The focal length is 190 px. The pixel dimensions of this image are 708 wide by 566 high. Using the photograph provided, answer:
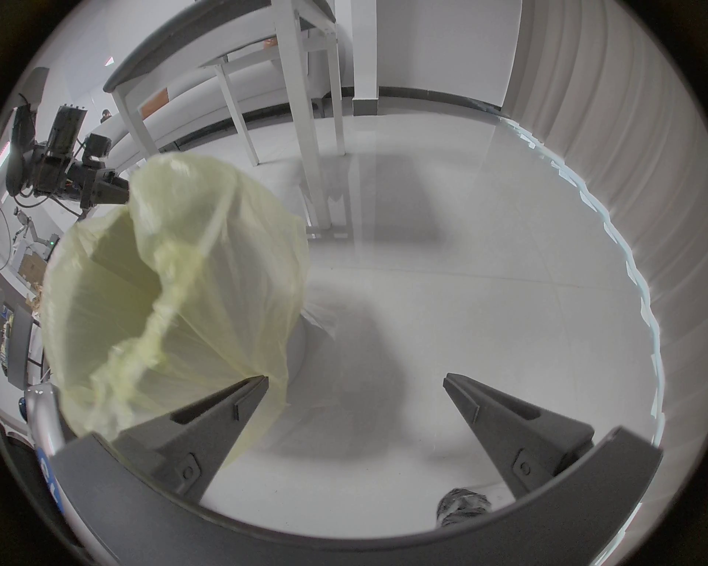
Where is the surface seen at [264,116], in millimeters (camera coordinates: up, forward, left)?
(1206, 1026, 649)

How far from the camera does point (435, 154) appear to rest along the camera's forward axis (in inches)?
22.69

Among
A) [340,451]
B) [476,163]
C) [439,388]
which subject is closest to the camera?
[340,451]

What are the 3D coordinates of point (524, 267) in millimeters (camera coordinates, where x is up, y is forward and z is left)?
(37, 329, -369)

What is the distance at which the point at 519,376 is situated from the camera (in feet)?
0.760

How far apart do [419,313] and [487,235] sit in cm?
26.5

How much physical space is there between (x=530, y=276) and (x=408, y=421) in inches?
14.81

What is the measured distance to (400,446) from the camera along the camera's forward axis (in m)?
0.206

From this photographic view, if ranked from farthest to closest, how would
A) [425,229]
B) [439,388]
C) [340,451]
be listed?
[425,229]
[439,388]
[340,451]

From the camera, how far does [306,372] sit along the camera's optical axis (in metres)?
0.264

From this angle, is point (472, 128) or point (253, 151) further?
point (472, 128)

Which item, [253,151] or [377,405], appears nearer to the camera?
[377,405]

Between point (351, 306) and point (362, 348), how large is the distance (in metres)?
0.070

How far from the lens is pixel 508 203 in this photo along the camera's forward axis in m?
0.436

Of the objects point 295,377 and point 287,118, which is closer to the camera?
point 295,377

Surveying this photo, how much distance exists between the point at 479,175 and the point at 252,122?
4.923ft

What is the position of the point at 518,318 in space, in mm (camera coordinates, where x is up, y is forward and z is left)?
(-62, 278, -299)

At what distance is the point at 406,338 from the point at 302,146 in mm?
334

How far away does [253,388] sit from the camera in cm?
7.6

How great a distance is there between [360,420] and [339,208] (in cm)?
42.3

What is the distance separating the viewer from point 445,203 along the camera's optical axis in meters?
0.431

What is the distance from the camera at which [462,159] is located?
22.17 inches

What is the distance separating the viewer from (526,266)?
32.9 cm
